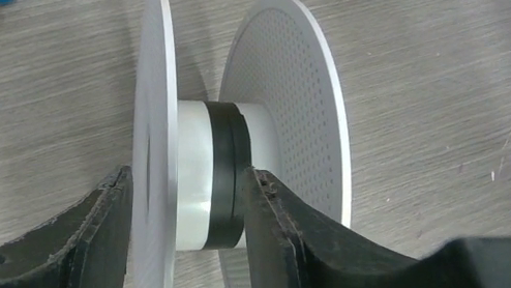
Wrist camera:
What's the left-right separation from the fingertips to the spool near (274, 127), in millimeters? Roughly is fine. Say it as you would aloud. Right by thirty-nine millimetres
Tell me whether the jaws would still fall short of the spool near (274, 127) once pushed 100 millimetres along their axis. No
